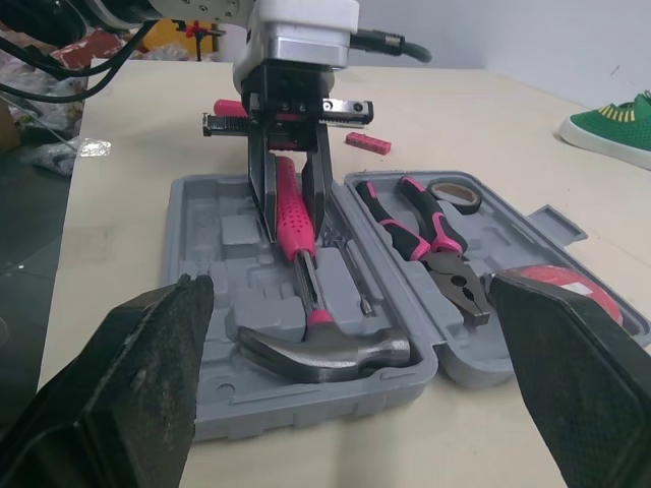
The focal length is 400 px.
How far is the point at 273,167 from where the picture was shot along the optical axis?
23.7 centimetres

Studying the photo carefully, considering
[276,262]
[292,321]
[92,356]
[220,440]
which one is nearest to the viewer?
[92,356]

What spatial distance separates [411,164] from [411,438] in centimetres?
30.2

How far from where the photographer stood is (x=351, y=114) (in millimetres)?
249

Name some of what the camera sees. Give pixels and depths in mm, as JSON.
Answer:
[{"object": "pink bit strip", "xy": [368, 141], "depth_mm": 434}, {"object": "hammer", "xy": [304, 352], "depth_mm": 176}]

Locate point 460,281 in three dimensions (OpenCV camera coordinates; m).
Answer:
(0.077, 0.021, 0.238)

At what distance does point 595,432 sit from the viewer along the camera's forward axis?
6.3cm

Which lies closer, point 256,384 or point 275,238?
point 256,384

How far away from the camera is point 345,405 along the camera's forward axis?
165 mm

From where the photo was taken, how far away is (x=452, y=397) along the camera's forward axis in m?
0.19

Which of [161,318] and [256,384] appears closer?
[161,318]

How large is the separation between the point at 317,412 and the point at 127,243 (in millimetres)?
171

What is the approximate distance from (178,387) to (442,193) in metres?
0.30

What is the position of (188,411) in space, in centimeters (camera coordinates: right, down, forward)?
(-2.7, 3.2, 7.9)

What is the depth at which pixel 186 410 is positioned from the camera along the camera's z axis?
0.08 metres

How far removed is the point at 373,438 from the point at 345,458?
15 millimetres

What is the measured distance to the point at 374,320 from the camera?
8.16 inches

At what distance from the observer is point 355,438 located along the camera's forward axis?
167 mm
